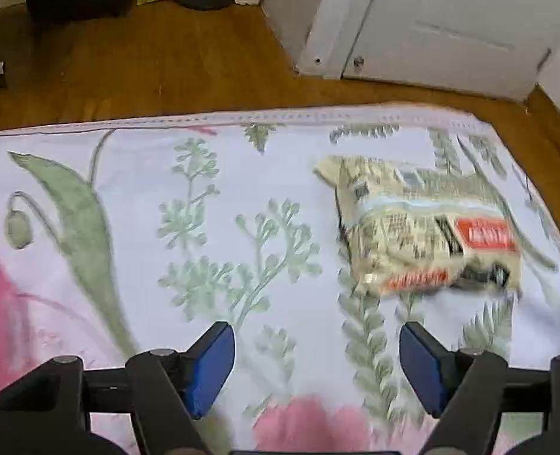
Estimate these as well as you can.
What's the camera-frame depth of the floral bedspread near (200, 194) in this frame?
38.0 centimeters
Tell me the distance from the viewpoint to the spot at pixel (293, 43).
132.4 centimeters
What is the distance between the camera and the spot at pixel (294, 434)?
27.4 centimeters
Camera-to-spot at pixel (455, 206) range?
36.4 centimeters
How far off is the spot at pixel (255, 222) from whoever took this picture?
37.3 centimeters
